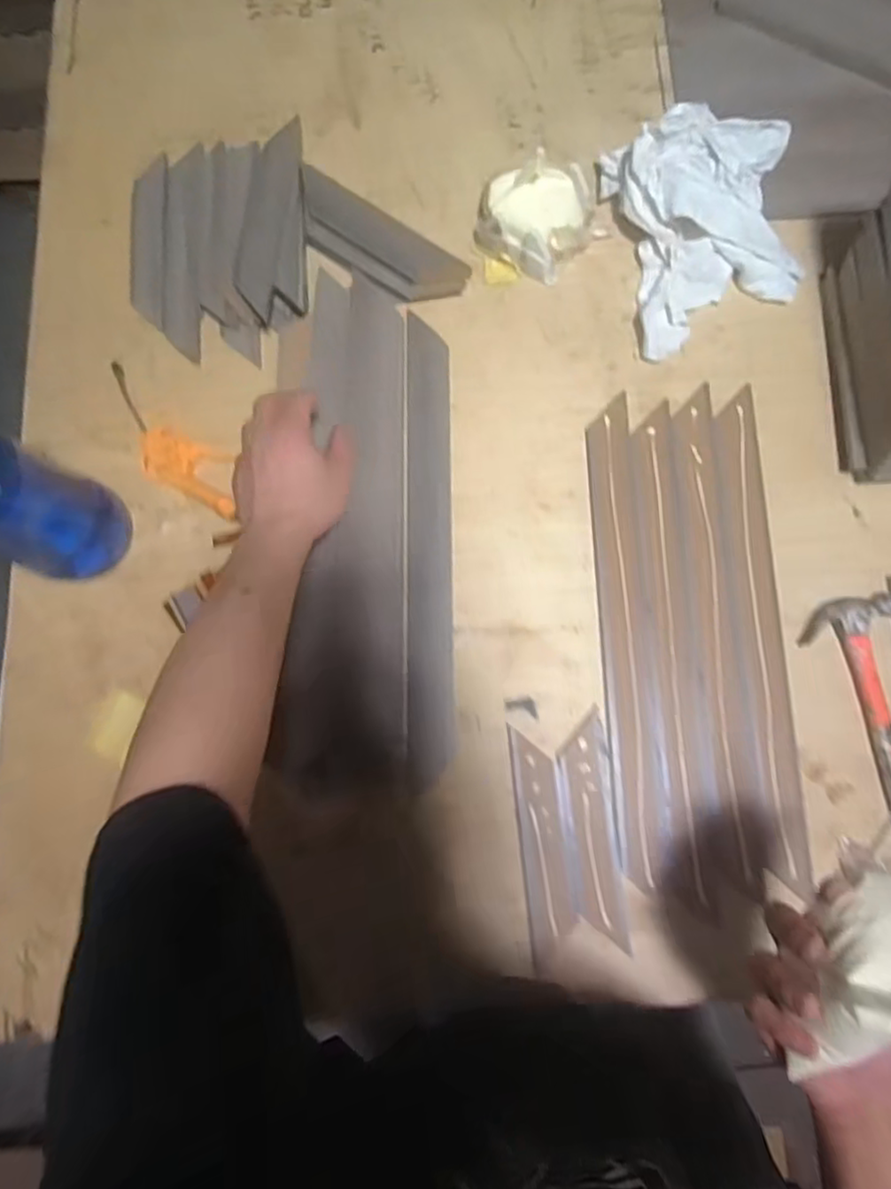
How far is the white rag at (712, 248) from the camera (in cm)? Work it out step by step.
Opposite edges: (677, 104), (677, 352)
True size ≈ 27.4 cm
Size in the image = 352 - 104 = 248 px
Focal length ≈ 630 px
Depth = focal length * true size / size in the image = 630 * 27.4 / 248 = 69.6 cm
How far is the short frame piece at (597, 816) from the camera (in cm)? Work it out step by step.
Opposite edges: (594, 708), (624, 951)
True size ≈ 23.7 cm
Size in the image = sqrt((624 - 594)^2 + (951 - 708)^2) = 245 px
Depth = focal length * true size / size in the image = 630 * 23.7 / 245 = 60.9 cm
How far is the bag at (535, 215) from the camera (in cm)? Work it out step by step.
Opposite edges: (576, 164), (516, 271)
True size ≈ 13.6 cm
Size in the image = sqrt((576 - 516)^2 + (271 - 164)^2) = 123 px
Depth = focal length * true size / size in the image = 630 * 13.6 / 123 = 69.7 cm
